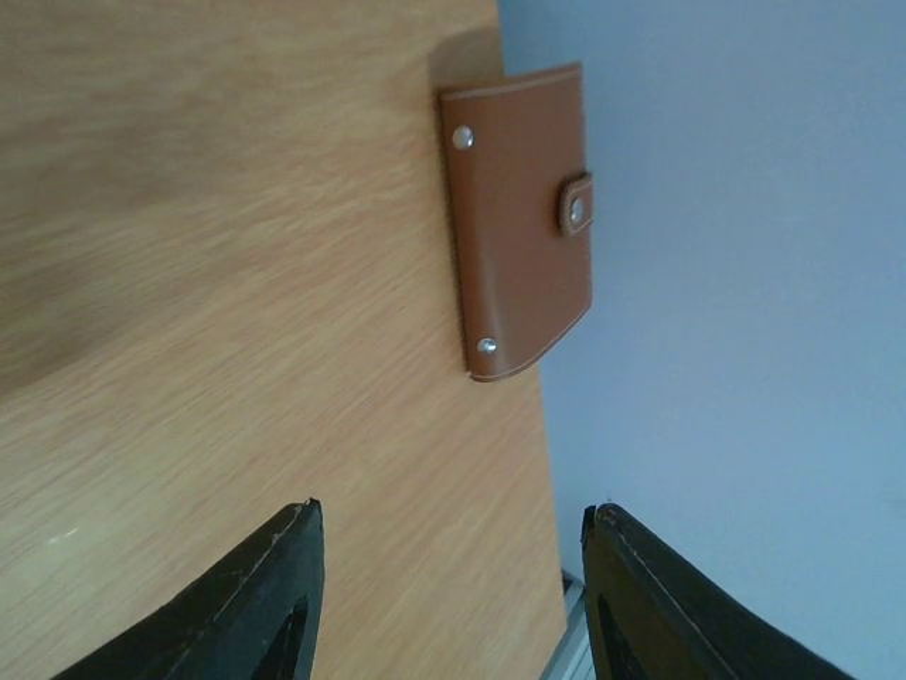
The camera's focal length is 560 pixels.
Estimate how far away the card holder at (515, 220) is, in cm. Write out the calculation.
Real size ≈ 10.4 cm
Opposite edges: (508, 78), (537, 360)
Size in the image = sqrt((537 - 508)^2 + (360 - 78)^2) = 283 px
Distance from the camera = focal length * real size / size in the image = 560 * 10.4 / 283 = 20.6 cm
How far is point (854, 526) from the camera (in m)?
0.264
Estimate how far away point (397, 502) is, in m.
0.195
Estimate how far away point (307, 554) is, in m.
0.089
